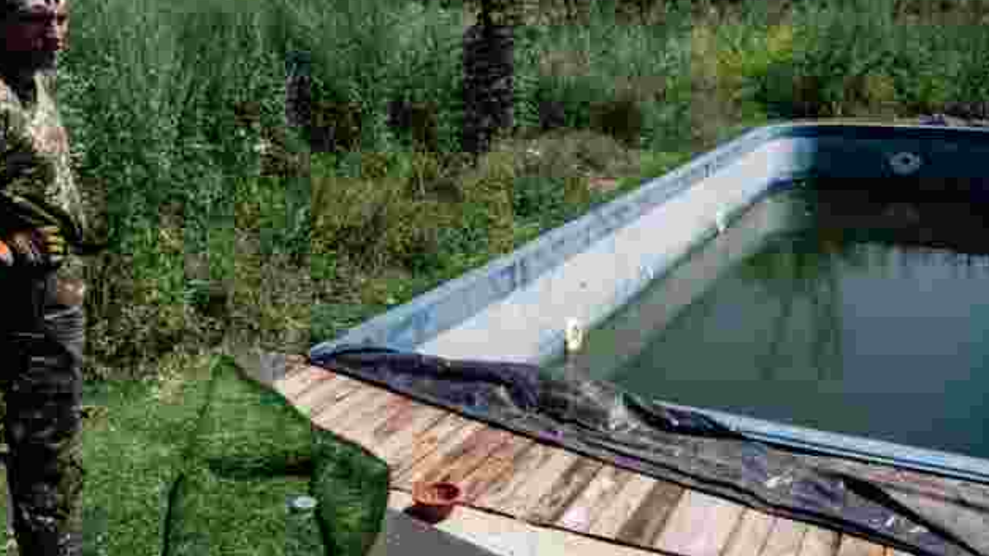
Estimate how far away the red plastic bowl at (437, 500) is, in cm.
332.6
